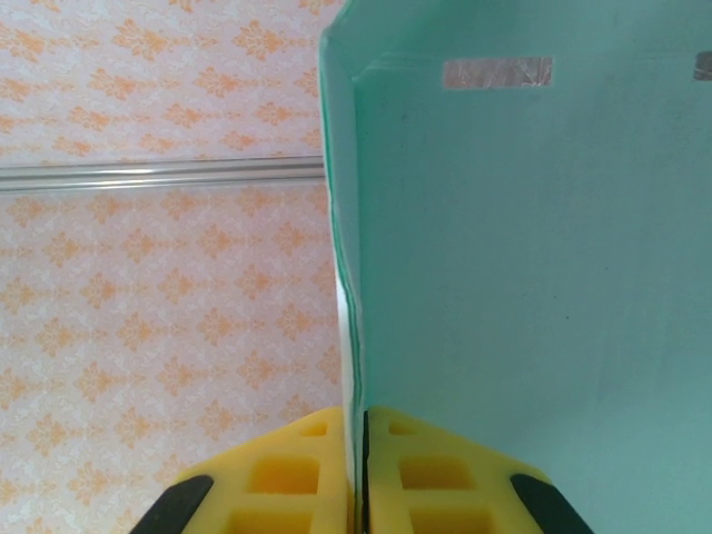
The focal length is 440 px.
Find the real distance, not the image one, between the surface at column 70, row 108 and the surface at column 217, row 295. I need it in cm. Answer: 32.6 cm.
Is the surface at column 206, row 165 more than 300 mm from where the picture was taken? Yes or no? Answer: Yes.
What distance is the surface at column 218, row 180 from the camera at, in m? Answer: 0.733 m.
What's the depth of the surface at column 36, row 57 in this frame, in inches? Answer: 18.5 in.
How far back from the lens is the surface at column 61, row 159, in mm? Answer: 687 mm.
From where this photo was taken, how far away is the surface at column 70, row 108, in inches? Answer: 22.1 in.
